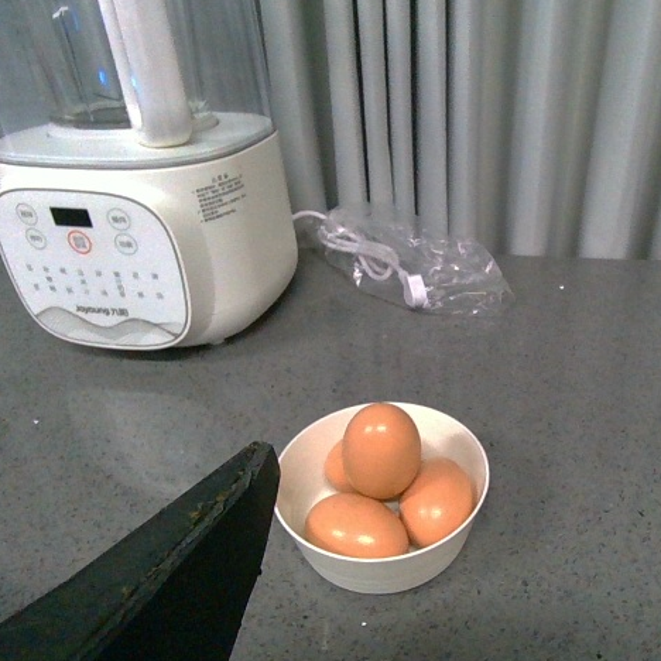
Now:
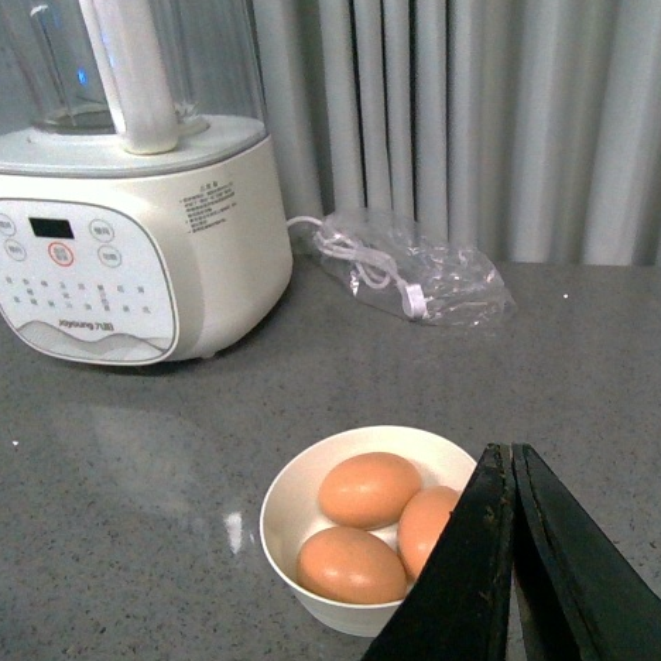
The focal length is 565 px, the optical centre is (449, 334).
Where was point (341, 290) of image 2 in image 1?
[344, 281]
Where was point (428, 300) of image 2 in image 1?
[429, 289]
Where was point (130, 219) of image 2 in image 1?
[146, 208]
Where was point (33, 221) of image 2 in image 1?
[54, 210]
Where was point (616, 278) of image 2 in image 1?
[611, 271]
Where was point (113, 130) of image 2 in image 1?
[129, 125]
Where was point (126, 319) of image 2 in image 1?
[140, 305]
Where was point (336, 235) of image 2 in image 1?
[340, 229]
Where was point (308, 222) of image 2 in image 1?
[313, 216]
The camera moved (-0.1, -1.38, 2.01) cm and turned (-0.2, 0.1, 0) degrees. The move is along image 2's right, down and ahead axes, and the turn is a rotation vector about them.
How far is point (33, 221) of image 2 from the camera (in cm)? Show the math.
Match in image 1: (54, 210)
Lens distortion: small
Without the rotation = (54, 210) rotated by (0.2, -0.1, 0) degrees = (52, 208)
Shift in x = 52 - 33 = 19 px
Pixels from centre = 52 - 449 = -397 px
Depth = (focal length × move right - pixels from centre × move ahead) / shift = (565 × (-0.1) - (-397) × 2.01) / 19 = (-56.5 - (-797.97)) / 19 = 741.47 / 19 = 39.0 cm
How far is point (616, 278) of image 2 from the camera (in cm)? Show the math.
Match in image 1: (611, 271)
Lens distortion: small
Without the rotation = (611, 271) rotated by (0.2, -0.1, 0) degrees = (610, 269)
Shift in y = 269 - 278 = -9 px, too small to triangulate
Depth ≈ 65.7 cm
